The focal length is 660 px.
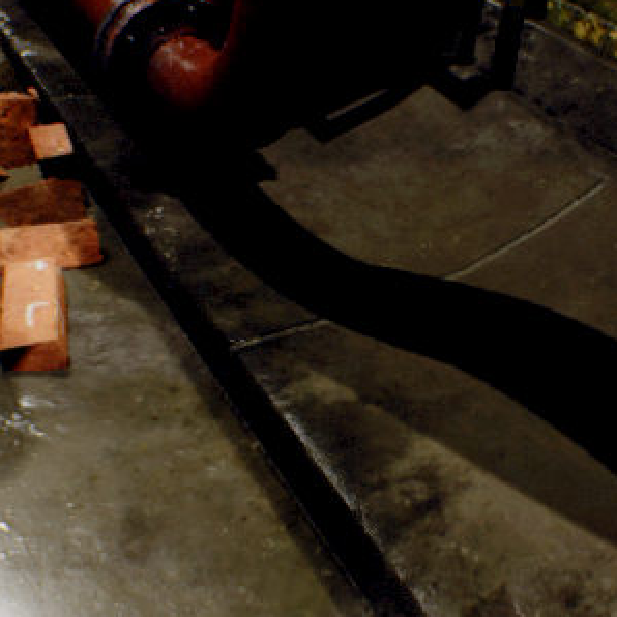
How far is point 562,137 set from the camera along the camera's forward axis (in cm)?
209

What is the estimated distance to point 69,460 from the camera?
4.35ft

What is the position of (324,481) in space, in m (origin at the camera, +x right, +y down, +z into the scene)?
(0.04, 0.33, 1.26)

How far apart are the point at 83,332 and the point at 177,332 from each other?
21cm

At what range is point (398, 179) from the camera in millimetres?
2110

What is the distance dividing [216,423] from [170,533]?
0.29 meters

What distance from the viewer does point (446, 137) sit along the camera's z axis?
221cm

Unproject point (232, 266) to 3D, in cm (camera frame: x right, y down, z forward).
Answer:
(-18, -11, 172)

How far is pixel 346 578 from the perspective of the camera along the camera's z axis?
124 cm

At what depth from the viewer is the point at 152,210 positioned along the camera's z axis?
6.09ft

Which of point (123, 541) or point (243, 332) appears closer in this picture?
point (123, 541)

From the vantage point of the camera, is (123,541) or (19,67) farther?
(19,67)

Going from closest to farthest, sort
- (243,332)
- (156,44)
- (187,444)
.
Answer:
(187,444)
(243,332)
(156,44)

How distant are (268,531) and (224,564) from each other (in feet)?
0.35

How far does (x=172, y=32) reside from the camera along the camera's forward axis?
174 centimetres

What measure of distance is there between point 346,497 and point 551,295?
86 cm

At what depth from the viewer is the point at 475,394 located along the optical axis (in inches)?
58.6

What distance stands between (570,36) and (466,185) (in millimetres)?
695

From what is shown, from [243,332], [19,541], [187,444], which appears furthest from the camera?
[243,332]

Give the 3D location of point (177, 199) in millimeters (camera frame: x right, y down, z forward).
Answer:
(-357, -302, 1915)

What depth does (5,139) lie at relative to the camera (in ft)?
6.76

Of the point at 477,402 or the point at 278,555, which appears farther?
the point at 477,402

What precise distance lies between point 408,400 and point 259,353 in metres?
0.35
